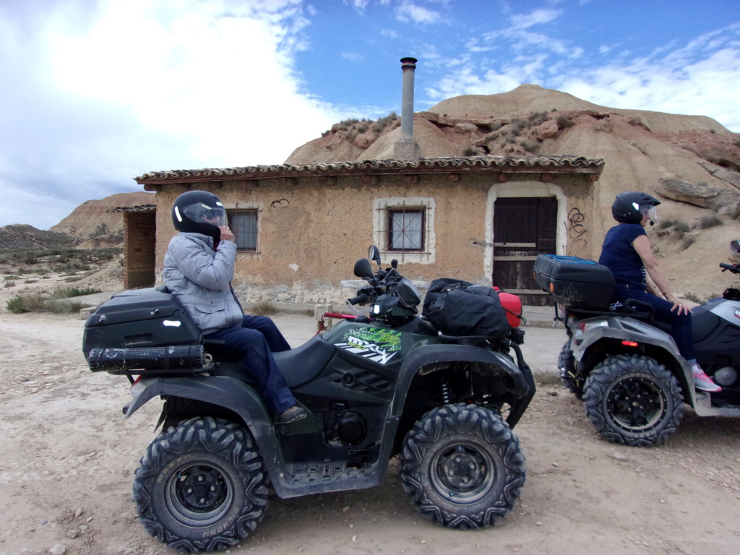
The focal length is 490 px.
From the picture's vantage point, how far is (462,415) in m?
2.64

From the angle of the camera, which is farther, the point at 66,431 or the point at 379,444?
the point at 66,431

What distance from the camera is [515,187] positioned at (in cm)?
972

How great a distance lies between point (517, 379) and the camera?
2732 mm

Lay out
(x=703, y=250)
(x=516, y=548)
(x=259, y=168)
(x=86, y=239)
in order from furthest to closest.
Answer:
(x=86, y=239) → (x=703, y=250) → (x=259, y=168) → (x=516, y=548)

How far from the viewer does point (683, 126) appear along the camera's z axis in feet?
151

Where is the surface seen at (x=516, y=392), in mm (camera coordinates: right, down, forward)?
(835, 654, 2809)

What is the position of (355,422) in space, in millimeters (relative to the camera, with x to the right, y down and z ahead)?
(-78, 802, 2725)

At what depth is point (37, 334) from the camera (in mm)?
8438

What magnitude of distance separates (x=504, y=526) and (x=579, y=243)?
26.2ft

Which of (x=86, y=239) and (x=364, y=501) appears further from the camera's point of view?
(x=86, y=239)

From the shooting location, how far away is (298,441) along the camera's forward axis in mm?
2729

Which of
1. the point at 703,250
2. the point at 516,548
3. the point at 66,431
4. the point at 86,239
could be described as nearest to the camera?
the point at 516,548

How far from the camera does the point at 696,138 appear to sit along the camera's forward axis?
35344 mm

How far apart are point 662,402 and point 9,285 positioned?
2166 cm

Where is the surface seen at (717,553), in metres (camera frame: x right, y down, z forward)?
(1.73, 1.38, 2.45)

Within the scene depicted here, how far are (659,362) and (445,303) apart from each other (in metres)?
2.31

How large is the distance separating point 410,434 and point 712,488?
2.13m

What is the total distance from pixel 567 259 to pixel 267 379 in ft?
8.90

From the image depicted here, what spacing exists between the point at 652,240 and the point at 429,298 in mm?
25525

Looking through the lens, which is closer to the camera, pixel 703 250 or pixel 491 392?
pixel 491 392

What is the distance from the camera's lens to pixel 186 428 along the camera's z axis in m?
2.54

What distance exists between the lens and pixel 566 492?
3.09m
